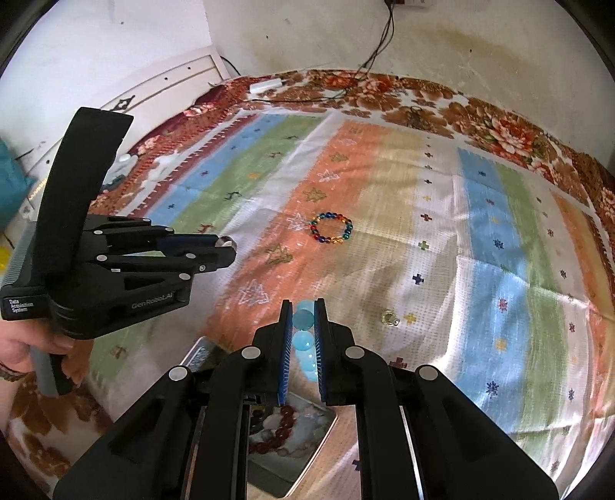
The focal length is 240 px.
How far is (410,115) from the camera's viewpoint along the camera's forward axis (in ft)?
1.985

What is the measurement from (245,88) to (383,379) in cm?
113.4

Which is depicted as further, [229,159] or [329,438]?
[229,159]

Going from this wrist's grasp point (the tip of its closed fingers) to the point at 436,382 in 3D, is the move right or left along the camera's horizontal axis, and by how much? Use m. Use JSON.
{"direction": "right", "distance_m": 0.040}

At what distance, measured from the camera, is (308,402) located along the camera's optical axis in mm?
205

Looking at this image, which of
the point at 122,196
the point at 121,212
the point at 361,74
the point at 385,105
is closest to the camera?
the point at 121,212

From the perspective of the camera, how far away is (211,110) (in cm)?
76.8

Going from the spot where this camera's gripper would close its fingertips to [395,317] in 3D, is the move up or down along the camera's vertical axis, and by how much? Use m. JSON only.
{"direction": "down", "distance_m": 0.040}

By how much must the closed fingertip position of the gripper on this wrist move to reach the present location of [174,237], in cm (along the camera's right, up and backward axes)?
(-10.6, 4.8, -3.8)

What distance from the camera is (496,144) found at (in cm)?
50.9

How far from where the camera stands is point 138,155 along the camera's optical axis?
61.4cm

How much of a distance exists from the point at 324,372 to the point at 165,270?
0.348ft

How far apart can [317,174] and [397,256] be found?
23.3 cm

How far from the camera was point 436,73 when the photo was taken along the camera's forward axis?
607 mm

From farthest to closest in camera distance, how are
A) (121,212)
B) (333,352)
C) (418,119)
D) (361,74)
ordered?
(361,74) → (418,119) → (121,212) → (333,352)

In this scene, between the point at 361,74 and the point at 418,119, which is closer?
the point at 418,119

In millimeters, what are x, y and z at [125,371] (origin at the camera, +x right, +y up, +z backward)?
(-247, -162, -220)

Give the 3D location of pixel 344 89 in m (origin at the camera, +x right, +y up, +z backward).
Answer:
(0.143, 0.616, -0.733)

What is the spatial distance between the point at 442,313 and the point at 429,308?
0.065ft

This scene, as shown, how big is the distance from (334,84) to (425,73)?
1.219 feet

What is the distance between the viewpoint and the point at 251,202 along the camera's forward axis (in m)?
0.406

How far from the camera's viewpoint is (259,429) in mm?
186

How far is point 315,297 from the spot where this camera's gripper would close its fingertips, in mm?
159

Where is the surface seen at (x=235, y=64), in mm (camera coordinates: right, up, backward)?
(-382, 1005, -925)

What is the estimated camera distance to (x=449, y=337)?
0.230 m

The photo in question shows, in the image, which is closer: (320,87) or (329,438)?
(329,438)

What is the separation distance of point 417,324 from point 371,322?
2.23 inches
